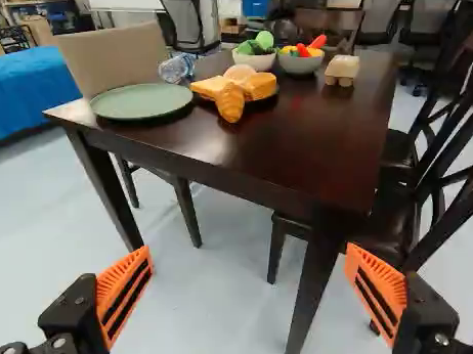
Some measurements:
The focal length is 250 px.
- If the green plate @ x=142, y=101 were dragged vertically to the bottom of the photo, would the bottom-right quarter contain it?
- no
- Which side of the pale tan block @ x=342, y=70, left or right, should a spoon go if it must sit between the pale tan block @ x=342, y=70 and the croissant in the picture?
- left
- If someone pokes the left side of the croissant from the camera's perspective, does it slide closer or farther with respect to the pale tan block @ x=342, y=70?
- closer
